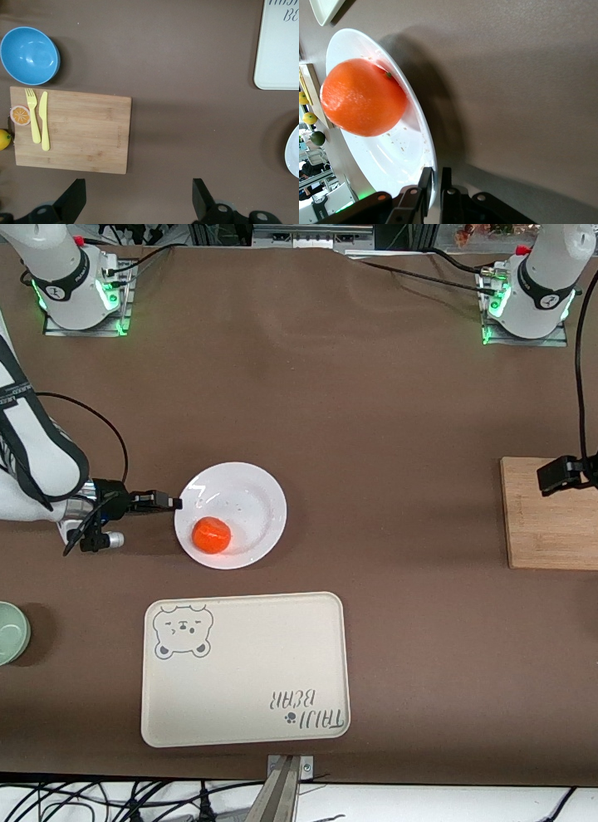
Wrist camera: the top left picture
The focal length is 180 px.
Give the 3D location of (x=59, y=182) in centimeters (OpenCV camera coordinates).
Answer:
(-28.8, 21.7, 56.6)

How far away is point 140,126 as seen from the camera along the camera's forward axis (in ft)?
1.74

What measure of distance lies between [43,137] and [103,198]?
267mm

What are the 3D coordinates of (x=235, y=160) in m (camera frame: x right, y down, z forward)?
(0.265, 0.145, 0.563)

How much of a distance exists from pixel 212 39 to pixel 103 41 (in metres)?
0.29

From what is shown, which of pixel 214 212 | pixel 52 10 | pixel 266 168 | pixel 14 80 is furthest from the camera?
pixel 266 168

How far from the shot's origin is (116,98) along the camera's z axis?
1.629 feet

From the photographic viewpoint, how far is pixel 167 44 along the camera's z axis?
1.581ft

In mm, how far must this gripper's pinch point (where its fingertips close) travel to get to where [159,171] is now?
419

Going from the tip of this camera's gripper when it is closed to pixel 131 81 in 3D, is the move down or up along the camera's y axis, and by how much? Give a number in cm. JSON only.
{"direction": "up", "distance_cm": 15.1}

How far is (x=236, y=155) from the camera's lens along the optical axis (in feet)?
1.84

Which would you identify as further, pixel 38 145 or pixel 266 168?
pixel 266 168

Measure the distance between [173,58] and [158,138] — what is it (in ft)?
0.76

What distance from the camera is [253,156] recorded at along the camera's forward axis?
56.2cm

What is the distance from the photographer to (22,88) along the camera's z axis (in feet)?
1.58

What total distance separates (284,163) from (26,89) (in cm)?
79.5

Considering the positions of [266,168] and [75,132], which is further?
[266,168]

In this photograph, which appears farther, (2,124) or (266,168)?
(266,168)

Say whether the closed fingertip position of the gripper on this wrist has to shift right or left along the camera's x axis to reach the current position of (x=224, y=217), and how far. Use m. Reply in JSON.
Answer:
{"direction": "right", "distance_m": 0.050}

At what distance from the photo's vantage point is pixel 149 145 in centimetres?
54.5

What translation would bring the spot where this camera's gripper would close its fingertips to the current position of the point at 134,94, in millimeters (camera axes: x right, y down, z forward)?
(-35, -116, 346)

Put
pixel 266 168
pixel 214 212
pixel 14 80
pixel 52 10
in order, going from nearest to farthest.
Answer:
pixel 214 212 → pixel 52 10 → pixel 14 80 → pixel 266 168

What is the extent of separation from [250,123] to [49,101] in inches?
22.92

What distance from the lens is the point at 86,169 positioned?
0.54m

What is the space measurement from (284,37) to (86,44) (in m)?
0.53

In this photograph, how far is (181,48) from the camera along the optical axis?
0.49 metres

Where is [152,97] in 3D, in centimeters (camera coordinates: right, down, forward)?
(0.3, -4.7, 51.3)
